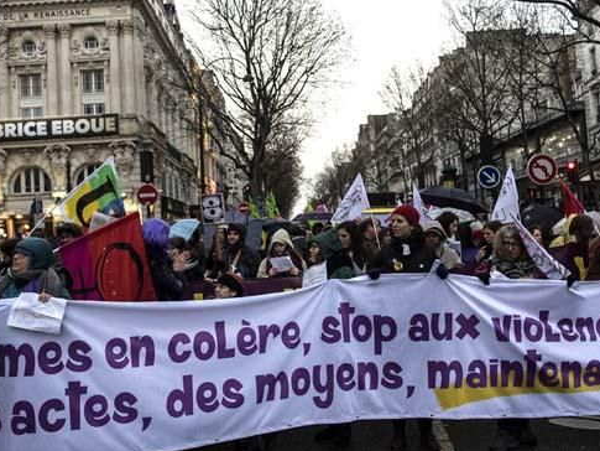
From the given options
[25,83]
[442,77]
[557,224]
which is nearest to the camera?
[557,224]

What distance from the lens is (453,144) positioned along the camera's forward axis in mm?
71041

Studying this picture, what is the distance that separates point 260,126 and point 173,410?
2737 centimetres

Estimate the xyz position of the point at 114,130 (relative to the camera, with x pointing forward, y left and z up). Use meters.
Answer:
(48.04, 12.72, 6.50)

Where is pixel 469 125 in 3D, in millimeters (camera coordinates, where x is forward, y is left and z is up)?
(30739, -7538, 4427)

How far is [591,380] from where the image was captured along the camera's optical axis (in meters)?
5.29

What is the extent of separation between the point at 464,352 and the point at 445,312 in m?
0.32

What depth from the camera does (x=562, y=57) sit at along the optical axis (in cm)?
4133

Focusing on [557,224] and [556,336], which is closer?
[556,336]

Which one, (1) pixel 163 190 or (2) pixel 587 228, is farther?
(1) pixel 163 190

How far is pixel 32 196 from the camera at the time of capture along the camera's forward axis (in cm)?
4865

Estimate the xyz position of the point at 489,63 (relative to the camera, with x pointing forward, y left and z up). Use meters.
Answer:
(35.42, -9.72, 8.29)

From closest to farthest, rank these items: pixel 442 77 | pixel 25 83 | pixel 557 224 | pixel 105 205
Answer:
pixel 105 205 → pixel 557 224 → pixel 442 77 → pixel 25 83

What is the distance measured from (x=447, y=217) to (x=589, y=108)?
36067 mm

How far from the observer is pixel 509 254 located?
19.0 feet

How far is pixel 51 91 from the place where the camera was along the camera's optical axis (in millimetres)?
49654

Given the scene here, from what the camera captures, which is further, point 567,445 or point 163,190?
point 163,190

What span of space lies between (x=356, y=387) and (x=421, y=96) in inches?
1586

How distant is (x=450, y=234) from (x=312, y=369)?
6.43 meters

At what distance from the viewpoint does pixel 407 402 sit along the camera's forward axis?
519 cm

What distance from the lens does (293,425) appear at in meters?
5.03

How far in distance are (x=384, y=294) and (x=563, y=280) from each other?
142 centimetres

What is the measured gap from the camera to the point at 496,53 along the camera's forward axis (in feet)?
90.2
